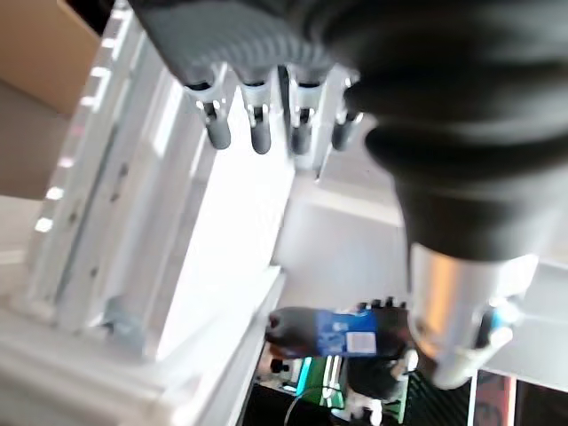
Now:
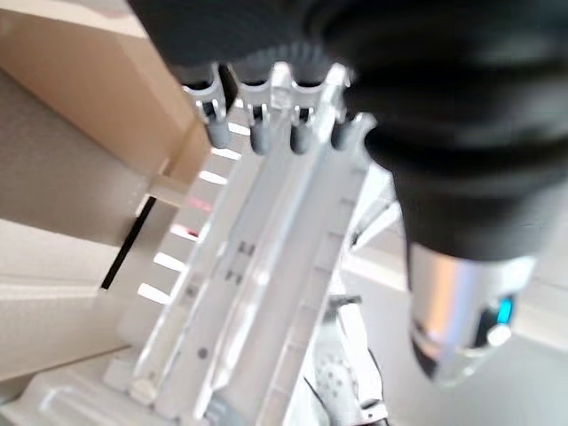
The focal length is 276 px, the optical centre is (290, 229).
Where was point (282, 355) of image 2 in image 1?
[165, 265]
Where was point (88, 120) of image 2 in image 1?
[13, 70]
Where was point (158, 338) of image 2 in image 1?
[47, 263]
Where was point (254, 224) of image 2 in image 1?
[132, 143]
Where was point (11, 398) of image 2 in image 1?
out of view
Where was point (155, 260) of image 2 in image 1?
[49, 195]
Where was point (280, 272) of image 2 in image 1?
[162, 189]
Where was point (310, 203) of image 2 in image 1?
[188, 114]
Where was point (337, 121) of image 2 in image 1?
on the gripper
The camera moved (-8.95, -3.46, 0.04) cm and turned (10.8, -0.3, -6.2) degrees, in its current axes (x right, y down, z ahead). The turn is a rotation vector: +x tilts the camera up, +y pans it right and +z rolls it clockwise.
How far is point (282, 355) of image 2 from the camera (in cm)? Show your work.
In image 1: (165, 265)
Lens distortion: small
Corrected for the turn = (165, 265) rotated by (-10.8, 0.3, 6.2) degrees = (156, 305)
Disparity in x = 156 - 282 = -126 px
Pixels from centre = 156 - 290 = -134 px
Depth = (focal length · move right - pixels from centre · move ahead) / disparity = (276 · (-8.95) - (-134) · 0.04) / (-126) = (-2470.2 - (-5.36)) / (-126) = -2464.84 / (-126) = 19.6 cm
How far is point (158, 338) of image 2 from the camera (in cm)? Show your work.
In image 1: (47, 263)
Lens distortion: small
Corrected for the turn = (47, 263) rotated by (-10.8, 0.3, 6.2) degrees = (36, 290)
Disparity in x = 36 - 158 = -122 px
Pixels from centre = 36 - 290 = -254 px
Depth = (focal length · move right - pixels from centre · move ahead) / disparity = (276 · (-8.95) - (-254) · 0.04) / (-122) = (-2470.2 - (-10.16)) / (-122) = -2460.04 / (-122) = 20.2 cm
